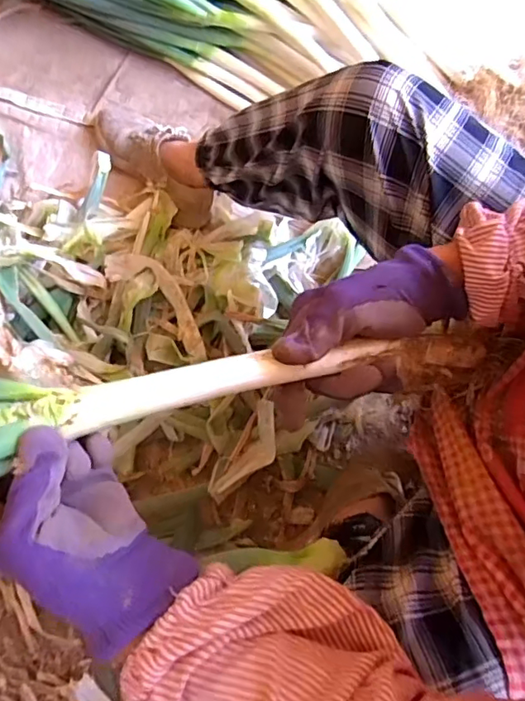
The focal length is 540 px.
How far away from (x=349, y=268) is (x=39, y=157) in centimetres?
51.7

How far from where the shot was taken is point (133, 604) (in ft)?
1.010

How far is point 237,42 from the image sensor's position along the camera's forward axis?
2.656ft

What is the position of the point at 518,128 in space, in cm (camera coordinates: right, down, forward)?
(39.6, -34.9, 79.8)

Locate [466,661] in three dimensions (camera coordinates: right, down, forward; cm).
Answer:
(13.3, 19.6, 37.1)

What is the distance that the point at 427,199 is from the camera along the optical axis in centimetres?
47.3

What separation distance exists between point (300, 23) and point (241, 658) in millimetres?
790

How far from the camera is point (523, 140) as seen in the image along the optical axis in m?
0.819

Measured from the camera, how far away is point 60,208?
2.468 feet

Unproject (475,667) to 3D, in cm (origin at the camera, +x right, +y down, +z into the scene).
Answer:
(13.7, 19.8, 36.8)

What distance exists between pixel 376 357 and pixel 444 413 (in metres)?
0.133

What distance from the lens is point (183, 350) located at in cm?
69.6

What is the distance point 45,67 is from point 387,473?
0.849 m

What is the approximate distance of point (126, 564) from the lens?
314 millimetres

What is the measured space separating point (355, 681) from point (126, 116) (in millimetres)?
788

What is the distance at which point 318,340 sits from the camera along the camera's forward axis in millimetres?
351

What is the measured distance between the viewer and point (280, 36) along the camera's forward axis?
2.526ft

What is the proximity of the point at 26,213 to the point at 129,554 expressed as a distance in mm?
611
